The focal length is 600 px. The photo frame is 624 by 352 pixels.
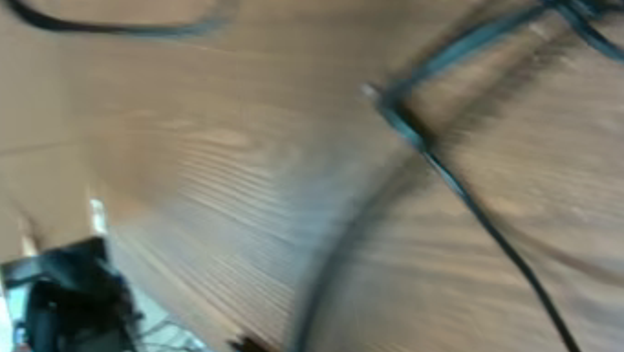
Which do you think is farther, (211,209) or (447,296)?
(211,209)

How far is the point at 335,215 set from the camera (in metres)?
0.41

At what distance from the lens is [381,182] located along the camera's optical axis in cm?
36.1

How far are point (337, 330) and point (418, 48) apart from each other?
0.22 meters

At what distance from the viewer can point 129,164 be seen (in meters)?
0.73

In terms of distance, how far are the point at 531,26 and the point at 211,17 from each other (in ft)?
0.94

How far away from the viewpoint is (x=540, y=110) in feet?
0.88

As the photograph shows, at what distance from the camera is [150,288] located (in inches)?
30.61

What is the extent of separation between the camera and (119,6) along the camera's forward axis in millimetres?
637

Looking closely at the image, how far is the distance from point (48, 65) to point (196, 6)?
0.41 metres

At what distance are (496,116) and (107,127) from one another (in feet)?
1.96

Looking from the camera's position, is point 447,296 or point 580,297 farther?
point 447,296

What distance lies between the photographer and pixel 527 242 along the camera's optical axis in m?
0.29

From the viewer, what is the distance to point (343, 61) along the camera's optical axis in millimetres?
364

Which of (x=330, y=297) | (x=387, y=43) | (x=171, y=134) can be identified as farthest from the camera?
(x=171, y=134)

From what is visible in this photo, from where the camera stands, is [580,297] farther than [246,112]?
No

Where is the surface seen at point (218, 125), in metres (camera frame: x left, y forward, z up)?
(0.081, 0.515, 0.043)

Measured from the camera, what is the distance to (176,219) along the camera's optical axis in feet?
2.12

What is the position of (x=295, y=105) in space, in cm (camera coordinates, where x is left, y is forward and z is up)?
(1.2, 41.6, 4.9)

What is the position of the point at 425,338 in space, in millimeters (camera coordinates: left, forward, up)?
(-69, 362, -99)

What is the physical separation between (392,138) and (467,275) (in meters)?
0.09

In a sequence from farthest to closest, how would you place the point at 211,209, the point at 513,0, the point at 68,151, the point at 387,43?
the point at 68,151 → the point at 211,209 → the point at 387,43 → the point at 513,0

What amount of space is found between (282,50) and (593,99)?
0.22 metres
